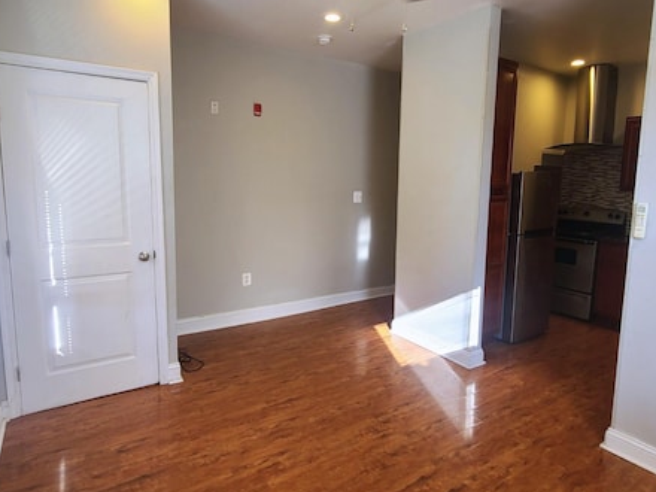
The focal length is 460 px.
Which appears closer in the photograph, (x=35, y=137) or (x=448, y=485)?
(x=448, y=485)

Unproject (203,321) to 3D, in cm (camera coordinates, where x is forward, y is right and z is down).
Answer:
(411, -107, 66)

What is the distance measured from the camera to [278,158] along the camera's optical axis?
4.31 m

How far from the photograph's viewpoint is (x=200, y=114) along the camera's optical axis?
3865 millimetres

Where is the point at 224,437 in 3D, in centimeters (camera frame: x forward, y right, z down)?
(246, -53, 100)

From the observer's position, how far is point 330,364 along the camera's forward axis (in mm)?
3390

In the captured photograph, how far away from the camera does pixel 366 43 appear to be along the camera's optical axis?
3924 mm

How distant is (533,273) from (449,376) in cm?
127

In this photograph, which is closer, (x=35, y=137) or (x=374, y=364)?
(x=35, y=137)

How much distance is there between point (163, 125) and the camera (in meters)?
2.89

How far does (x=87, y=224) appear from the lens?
2.76 metres

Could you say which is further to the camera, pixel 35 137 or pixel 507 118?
pixel 507 118

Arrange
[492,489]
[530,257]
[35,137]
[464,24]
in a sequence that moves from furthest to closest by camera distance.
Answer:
[530,257] > [464,24] > [35,137] > [492,489]

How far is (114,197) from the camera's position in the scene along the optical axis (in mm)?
2806

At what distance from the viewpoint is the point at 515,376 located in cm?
313

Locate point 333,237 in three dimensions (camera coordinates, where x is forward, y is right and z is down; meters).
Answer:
(4.77, 0.06, -0.08)

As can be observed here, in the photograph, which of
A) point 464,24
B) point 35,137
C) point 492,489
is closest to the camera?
point 492,489

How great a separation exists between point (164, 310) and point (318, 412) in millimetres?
1173

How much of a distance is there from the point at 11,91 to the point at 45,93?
0.49 ft

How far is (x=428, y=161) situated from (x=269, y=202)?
1.56 metres

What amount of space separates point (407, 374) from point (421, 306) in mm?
720

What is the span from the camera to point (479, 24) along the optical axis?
3066 millimetres

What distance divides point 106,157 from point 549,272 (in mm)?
3456
